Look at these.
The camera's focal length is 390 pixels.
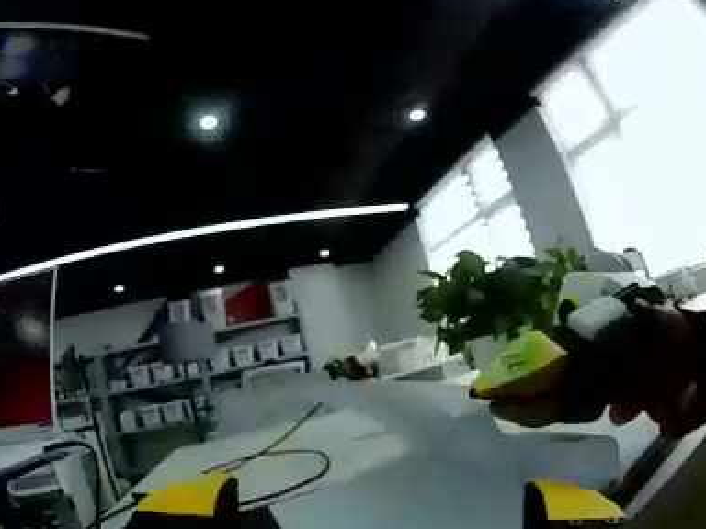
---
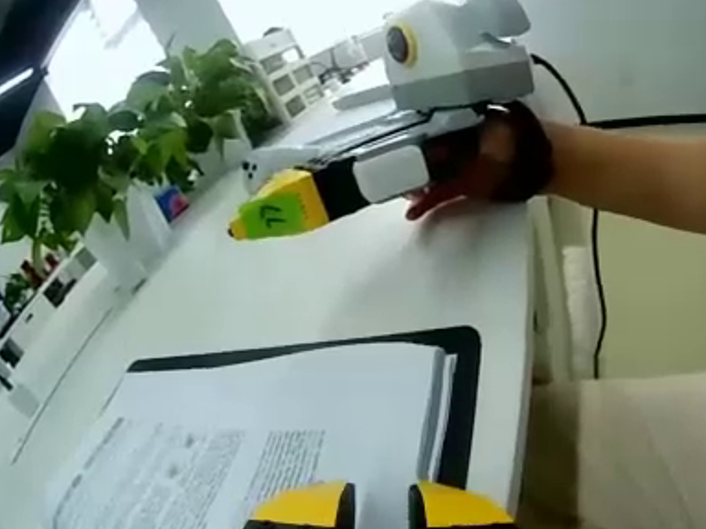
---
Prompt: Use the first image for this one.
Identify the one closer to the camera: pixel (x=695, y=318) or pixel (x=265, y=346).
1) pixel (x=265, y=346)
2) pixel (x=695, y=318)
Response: 2

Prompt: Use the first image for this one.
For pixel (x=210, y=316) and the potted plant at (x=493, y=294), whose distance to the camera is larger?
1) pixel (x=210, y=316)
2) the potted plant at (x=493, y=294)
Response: 1

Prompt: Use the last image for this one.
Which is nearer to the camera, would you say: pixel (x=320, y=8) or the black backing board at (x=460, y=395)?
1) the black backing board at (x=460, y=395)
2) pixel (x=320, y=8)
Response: 1

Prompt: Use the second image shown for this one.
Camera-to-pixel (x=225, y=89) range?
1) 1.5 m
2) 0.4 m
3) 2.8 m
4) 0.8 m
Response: 4

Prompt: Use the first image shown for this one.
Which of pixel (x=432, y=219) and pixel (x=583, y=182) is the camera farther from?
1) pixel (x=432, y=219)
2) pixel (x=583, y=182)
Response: 1

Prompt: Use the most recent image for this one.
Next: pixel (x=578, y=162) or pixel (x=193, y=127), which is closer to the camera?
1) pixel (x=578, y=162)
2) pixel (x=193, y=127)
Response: 1

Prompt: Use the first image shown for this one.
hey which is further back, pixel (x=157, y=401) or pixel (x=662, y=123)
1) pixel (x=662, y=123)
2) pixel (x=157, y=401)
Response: 2

